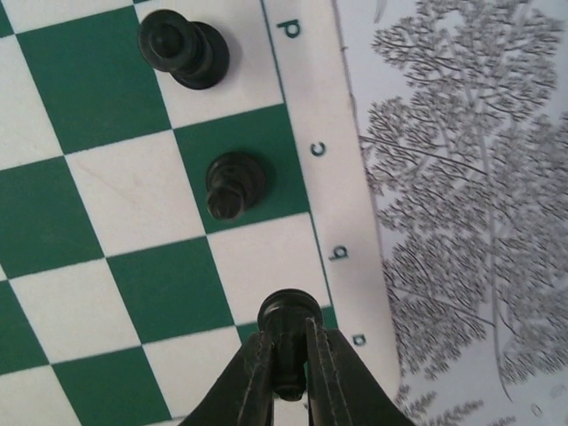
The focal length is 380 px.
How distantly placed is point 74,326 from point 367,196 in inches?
4.63

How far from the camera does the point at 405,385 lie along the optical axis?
0.154 meters

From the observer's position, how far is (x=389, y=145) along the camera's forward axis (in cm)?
12.6

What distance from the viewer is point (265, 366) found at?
0.078 metres

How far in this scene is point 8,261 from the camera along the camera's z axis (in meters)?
0.135

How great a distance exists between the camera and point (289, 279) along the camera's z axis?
0.138m

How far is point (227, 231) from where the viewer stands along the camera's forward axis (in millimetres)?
133

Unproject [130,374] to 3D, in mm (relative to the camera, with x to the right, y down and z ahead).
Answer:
(-60, 63, 149)

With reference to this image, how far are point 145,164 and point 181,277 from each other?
4.1 cm

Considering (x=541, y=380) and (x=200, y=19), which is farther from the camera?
(x=541, y=380)

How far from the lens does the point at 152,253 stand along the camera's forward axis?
0.441ft

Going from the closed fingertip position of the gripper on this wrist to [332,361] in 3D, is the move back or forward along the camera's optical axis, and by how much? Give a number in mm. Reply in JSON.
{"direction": "back", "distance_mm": 21}

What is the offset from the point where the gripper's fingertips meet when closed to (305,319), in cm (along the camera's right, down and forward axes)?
(0.2, -0.7, 0.5)

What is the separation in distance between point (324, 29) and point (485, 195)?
7.8 centimetres

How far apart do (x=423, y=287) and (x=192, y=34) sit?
11.4 centimetres

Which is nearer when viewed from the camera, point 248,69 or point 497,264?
point 248,69

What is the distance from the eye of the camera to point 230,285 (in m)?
0.138

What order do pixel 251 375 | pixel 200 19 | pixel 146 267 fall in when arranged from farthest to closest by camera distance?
pixel 146 267 > pixel 200 19 > pixel 251 375

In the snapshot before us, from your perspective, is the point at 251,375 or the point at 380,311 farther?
the point at 380,311

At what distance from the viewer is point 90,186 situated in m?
0.128

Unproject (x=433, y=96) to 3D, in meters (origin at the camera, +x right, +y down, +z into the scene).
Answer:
(0.048, -0.038, 0.122)

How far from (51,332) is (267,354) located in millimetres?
105

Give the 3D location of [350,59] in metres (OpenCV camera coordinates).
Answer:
(0.021, -0.048, 0.119)

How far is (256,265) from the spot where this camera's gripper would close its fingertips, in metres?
0.046

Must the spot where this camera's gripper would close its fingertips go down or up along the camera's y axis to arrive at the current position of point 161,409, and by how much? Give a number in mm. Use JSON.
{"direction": "down", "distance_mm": 45}

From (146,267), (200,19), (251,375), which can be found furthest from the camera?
(146,267)

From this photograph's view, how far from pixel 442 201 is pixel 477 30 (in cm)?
5.5
